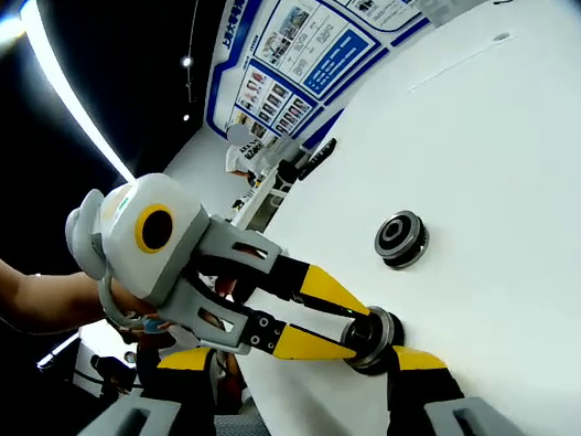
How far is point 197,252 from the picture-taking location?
0.515ft

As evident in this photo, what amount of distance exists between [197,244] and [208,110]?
14.643 ft

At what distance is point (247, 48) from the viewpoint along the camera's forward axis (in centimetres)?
226.8

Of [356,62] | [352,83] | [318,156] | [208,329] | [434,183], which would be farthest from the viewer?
[352,83]

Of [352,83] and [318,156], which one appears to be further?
[352,83]

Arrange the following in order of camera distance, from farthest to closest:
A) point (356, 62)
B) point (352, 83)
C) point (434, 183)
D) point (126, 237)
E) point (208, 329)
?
1. point (352, 83)
2. point (356, 62)
3. point (434, 183)
4. point (208, 329)
5. point (126, 237)

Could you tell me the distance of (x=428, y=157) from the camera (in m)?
0.211

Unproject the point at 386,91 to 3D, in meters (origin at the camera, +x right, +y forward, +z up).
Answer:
(0.248, 0.524, 0.347)

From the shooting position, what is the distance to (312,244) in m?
0.332

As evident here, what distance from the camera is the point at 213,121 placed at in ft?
13.525

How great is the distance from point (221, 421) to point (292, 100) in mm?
3155

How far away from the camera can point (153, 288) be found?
0.121 metres

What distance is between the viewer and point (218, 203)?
434.4 cm

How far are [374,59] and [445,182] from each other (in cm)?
227.5

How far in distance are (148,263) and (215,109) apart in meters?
4.317

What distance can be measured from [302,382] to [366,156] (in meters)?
0.338

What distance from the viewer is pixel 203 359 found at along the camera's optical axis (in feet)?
0.263

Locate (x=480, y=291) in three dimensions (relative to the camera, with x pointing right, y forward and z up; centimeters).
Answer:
(10.3, 9.1, -3.7)

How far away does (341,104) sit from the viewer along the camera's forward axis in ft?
8.135

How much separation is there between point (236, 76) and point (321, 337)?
3470 millimetres

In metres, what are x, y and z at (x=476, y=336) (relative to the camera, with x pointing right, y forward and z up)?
(0.093, 0.078, -0.056)

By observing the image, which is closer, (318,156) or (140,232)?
(140,232)

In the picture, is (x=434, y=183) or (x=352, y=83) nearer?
(x=434, y=183)
